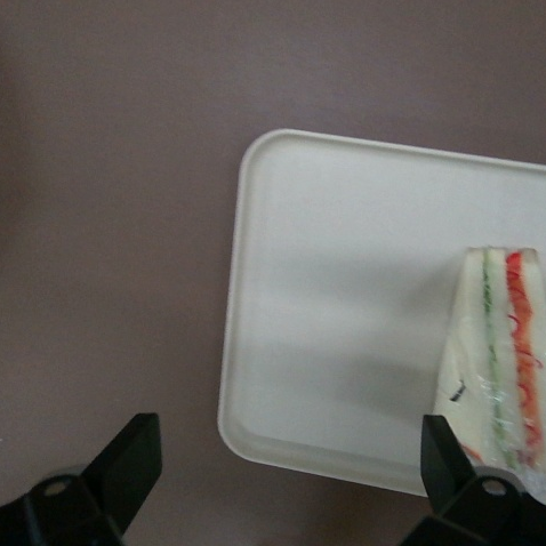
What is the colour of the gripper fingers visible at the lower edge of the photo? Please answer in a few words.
Black
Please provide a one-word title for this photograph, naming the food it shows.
Sandwich
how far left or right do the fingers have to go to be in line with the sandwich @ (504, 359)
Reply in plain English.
I need to move sideways to line up with the sandwich @ (504, 359), and the move is 140 mm to the right.
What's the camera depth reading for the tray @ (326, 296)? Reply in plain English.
From the lens, the tray @ (326, 296) is about 339 mm away.
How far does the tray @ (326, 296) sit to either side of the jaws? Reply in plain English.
To line the gripper up with the tray @ (326, 296), it needs to move 12 mm to the right.
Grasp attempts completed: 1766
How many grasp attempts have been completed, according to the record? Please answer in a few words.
1766 grasp attempts
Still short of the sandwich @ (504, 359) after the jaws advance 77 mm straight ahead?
Yes.
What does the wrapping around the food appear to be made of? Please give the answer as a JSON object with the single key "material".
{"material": "clear plastic"}
